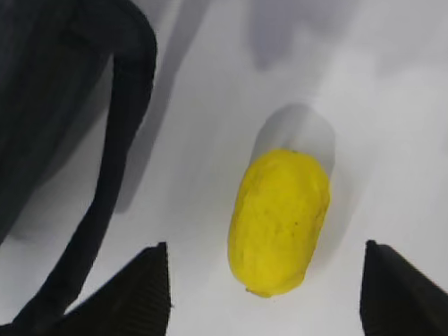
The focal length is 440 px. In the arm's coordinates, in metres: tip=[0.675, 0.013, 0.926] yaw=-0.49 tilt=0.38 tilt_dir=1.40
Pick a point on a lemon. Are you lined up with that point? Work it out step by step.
Lemon: at (282, 202)
Going straight down, the gripper lands at: (280, 231)
Offset right in the image ≈ 0.000 m
Offset up in the image ≈ 0.013 m
Image right, in the arm's axes = (cos(yaw), sin(yaw)) = (cos(-0.49), sin(-0.49)) = (0.882, -0.471)
Image up, in the arm's axes = (-sin(yaw), cos(yaw)) = (0.471, 0.882)
Move = offset right * image right + offset up * image up = 0.000 * (0.882, -0.471) + 0.013 * (0.471, 0.882) = (0.006, 0.011) m
Goal = tip + move = (0.675, 0.013) + (0.006, 0.011) = (0.681, 0.024) m
Distance to move = sqrt(0.006^2 + 0.011^2) = 0.013 m
Lined up (within 0.02 m)? 0.013 < 0.02, so yes
